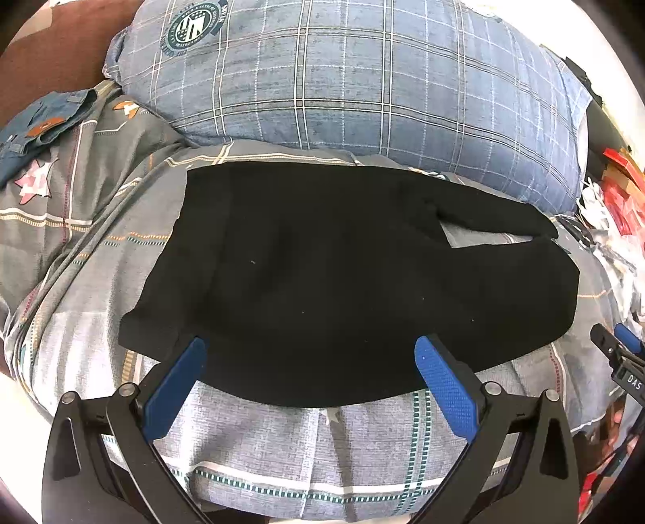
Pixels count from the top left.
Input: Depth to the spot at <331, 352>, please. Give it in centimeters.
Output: 16.0
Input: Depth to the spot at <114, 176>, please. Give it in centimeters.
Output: 28.5
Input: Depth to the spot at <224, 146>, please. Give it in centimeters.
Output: 40.4
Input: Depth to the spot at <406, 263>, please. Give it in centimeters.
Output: 20.0
